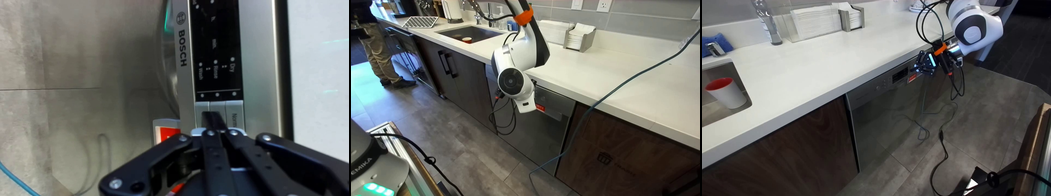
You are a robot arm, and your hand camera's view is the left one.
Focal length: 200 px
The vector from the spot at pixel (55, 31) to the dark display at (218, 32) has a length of 799 mm.
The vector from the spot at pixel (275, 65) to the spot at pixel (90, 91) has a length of 837 mm.
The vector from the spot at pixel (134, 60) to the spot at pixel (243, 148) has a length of 956 mm.
